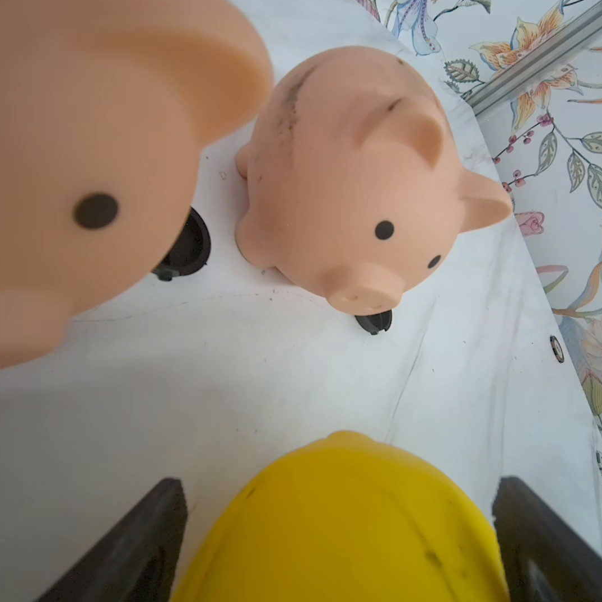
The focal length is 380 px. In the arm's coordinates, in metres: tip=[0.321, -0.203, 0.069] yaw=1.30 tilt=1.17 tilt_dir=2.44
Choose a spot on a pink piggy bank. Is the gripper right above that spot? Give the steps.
Pink piggy bank: at (365, 195)
Spot straight below the gripper: (207, 507)
Offset right in the picture ≈ 0.004 m
Offset up in the picture ≈ 0.094 m
Picture right, in the arm's axes = (cos(yaw), sin(yaw)) = (cos(1.30), sin(1.30)) = (0.267, 0.964)
Picture up, in the arm's axes = (-sin(yaw), cos(yaw)) = (-0.964, 0.267)
Move = offset right × picture right + offset up × picture up = 0.004 × (0.267, 0.964) + 0.094 × (-0.964, 0.267) = (-0.090, 0.029) m
Goal = tip + move = (0.321, -0.203) + (-0.090, 0.029) = (0.231, -0.174) m
Distance to move = √((-0.090)² + 0.029²) = 0.095 m
Lined up (within 0.02 m)? 0.095 ≥ 0.02, so no
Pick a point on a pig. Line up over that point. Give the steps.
Pig: at (22, 95)
Spot straight below the gripper: (207, 507)
Offset right in the picture ≈ -0.085 m
Offset up in the picture ≈ 0.043 m
Picture right, in the arm's axes = (cos(yaw), sin(yaw)) = (cos(1.30), sin(1.30)) = (0.267, 0.964)
Picture up, in the arm's axes = (-sin(yaw), cos(yaw)) = (-0.964, 0.267)
Move = offset right × picture right + offset up × picture up = -0.085 × (0.267, 0.964) + 0.043 × (-0.964, 0.267) = (-0.064, -0.070) m
Goal = tip + move = (0.321, -0.203) + (-0.064, -0.070) = (0.257, -0.273) m
Distance to move = √((-0.064)² + (-0.070)²) = 0.095 m
Lined up already (within 0.02 m)? 0.095 ≥ 0.02, so no
